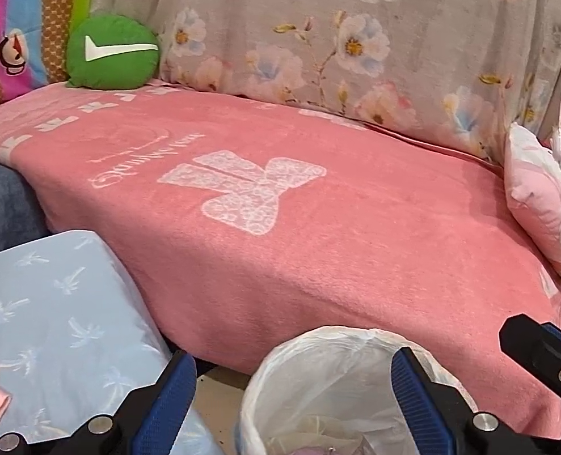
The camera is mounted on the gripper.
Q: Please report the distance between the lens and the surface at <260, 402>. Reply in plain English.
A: The range from the camera to the surface at <260, 402> is 30.3 centimeters.
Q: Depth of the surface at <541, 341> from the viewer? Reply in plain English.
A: Measured from the camera, the surface at <541, 341> is 10.3 centimeters away.
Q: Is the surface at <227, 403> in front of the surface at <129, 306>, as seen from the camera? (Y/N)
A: N
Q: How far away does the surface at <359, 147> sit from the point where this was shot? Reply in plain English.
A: The z-distance from the camera to the surface at <359, 147> is 79.2 centimeters.
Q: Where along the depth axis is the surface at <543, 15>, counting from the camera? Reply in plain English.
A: The scene depth at the surface at <543, 15> is 55.4 centimeters.
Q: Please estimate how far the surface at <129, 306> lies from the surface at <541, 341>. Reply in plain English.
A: Straight-line distance, the surface at <129, 306> to the surface at <541, 341>: 39.7 centimeters.
